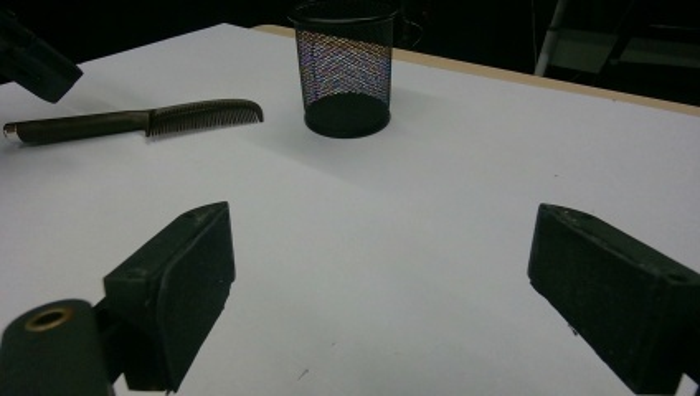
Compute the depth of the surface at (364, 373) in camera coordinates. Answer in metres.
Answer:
0.163 metres
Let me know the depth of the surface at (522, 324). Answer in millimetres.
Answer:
179 millimetres
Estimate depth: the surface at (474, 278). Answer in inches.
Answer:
7.9 inches
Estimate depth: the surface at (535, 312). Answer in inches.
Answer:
7.2 inches
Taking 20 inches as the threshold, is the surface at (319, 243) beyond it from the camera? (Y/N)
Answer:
N
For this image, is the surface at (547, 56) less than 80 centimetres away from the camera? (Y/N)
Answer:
N
